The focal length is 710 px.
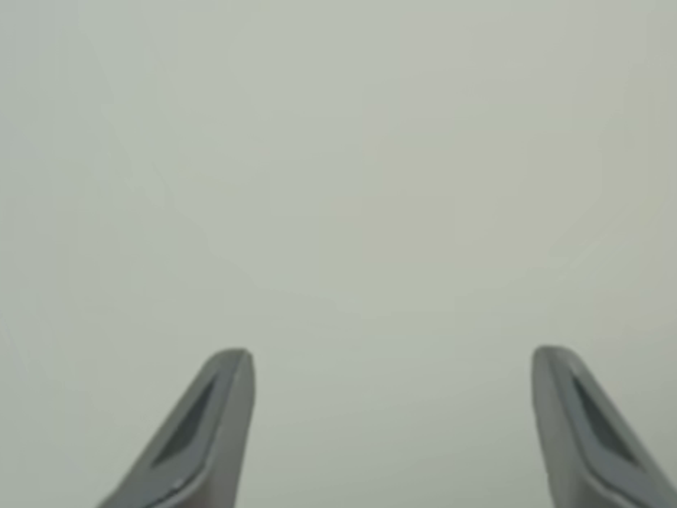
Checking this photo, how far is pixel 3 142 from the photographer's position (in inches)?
22.70

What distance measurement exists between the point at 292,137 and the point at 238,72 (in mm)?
66

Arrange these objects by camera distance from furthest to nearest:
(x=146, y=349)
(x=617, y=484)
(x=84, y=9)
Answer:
(x=146, y=349) > (x=84, y=9) > (x=617, y=484)

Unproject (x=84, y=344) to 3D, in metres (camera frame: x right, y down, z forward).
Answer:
(-0.220, 0.079, 0.611)

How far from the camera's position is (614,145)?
62.4 centimetres

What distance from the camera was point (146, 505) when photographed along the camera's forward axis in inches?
2.93

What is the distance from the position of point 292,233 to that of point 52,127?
8.20 inches

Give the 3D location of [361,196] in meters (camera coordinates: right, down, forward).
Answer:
(0.020, -0.048, 0.611)

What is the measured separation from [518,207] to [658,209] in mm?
133

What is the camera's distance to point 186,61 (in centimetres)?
57.9

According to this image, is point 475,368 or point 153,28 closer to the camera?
point 153,28

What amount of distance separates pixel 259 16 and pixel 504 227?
0.888 feet

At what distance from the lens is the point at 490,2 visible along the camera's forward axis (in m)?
0.592

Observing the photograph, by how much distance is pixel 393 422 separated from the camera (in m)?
0.652

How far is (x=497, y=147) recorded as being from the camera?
61.4cm

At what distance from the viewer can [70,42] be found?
56.8 centimetres

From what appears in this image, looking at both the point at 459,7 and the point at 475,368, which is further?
the point at 475,368

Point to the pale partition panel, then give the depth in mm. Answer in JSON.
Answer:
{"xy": [377, 87], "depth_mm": 595}
